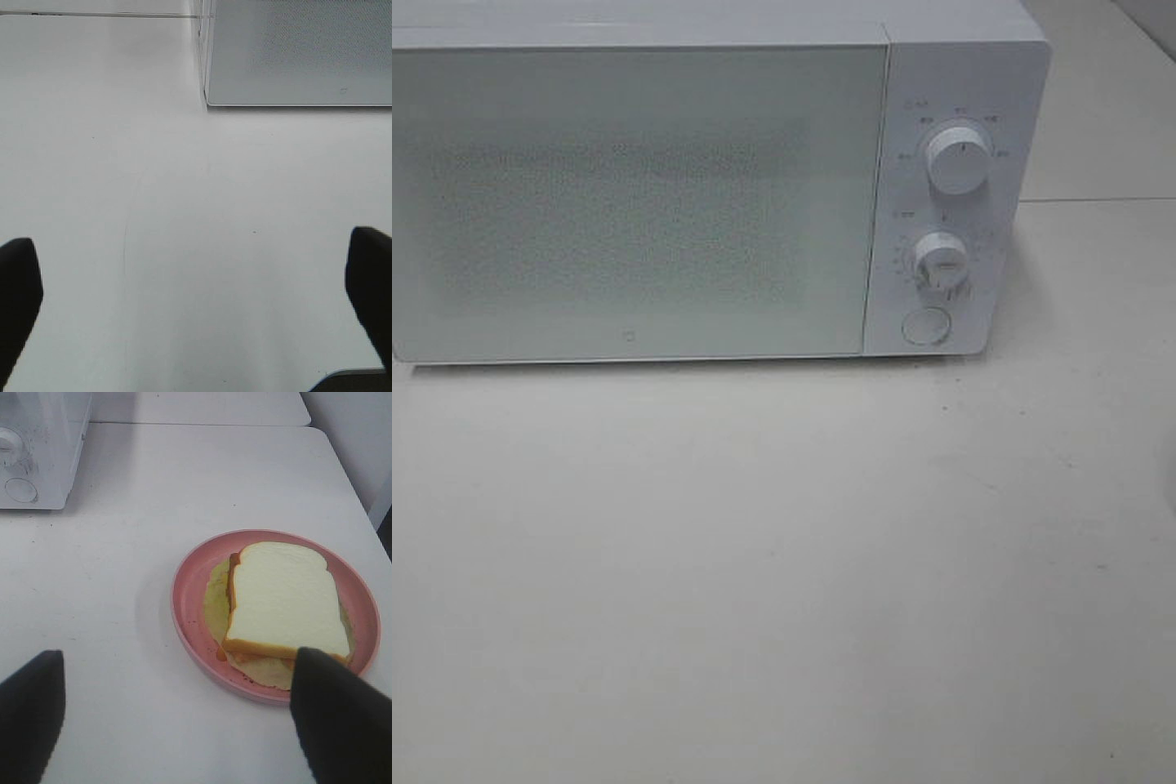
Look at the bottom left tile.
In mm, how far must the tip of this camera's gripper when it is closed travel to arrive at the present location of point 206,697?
266

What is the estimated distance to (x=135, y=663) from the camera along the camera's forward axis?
39.4cm

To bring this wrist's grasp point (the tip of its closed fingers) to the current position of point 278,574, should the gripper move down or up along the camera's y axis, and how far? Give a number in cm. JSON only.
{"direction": "up", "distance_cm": 4.0}

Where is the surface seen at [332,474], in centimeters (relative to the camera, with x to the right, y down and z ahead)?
(20.6, -17.2, 62.3)

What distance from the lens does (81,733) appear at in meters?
0.349

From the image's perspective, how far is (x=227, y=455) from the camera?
0.638 meters

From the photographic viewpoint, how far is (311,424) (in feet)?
2.500

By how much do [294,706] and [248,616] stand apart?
252mm

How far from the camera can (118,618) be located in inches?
16.78

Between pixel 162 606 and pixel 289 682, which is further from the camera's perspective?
pixel 162 606

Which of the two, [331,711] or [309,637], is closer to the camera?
[331,711]

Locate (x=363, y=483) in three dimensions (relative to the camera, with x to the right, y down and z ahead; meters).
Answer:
(0.248, -0.156, 0.616)

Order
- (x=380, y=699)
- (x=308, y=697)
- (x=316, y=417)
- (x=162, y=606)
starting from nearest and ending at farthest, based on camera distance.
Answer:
(x=380, y=699)
(x=308, y=697)
(x=162, y=606)
(x=316, y=417)

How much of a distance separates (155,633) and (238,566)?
108mm

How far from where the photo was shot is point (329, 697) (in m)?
0.099

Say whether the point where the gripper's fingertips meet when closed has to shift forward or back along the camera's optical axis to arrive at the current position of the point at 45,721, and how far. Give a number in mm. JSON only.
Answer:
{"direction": "back", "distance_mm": 19}

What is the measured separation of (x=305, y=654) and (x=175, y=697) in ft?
0.910

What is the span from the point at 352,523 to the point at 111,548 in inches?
12.52

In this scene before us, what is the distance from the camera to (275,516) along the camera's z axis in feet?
1.802

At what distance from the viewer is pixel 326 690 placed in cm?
10.1

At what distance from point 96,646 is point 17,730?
12.73 inches

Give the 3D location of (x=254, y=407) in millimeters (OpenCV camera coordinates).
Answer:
(106, -328, 740)

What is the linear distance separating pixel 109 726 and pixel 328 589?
23.8 cm

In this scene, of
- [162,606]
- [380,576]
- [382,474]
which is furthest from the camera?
[382,474]

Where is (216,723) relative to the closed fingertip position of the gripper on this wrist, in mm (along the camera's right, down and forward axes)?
(23, 91, 242)

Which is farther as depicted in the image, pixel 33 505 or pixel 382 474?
pixel 382 474

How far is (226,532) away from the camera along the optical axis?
47.6 cm
